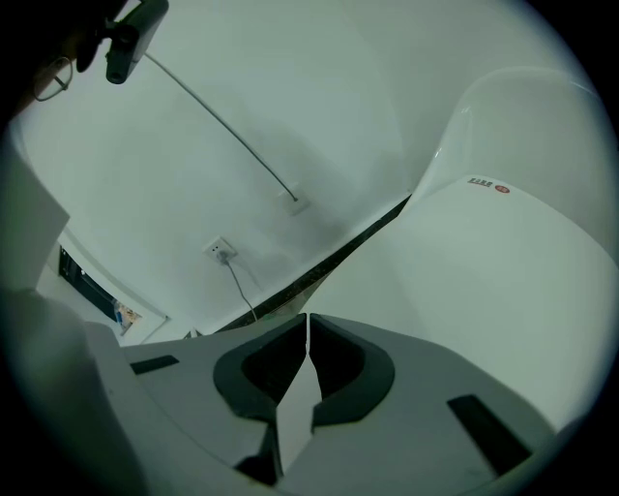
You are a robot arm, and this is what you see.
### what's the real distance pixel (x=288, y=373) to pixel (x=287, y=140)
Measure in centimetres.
The distance is about 54.4 centimetres.

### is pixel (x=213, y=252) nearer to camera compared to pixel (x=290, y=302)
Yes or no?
Yes.

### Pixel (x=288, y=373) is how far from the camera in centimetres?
That's 8.0 centimetres.

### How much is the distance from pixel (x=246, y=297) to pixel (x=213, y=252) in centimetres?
About 28.6 centimetres.

